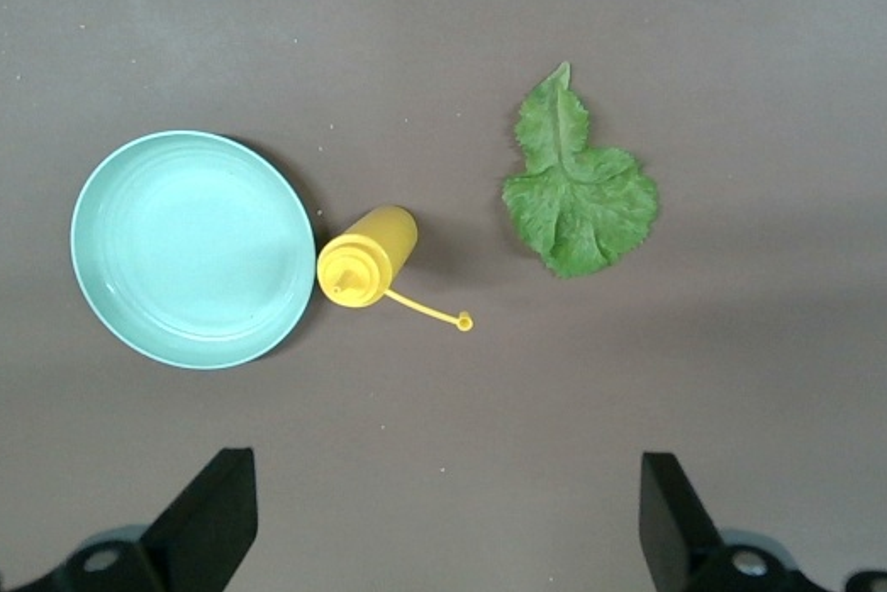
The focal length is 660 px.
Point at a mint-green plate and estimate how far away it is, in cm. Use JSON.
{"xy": [194, 248], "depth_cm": 54.8}
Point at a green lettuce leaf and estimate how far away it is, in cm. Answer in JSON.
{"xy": [577, 182], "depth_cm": 53.1}
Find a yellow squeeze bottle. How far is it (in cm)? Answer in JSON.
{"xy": [367, 256], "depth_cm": 40.3}
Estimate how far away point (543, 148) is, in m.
0.528
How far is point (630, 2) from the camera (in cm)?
51.7
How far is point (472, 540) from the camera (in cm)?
60.8
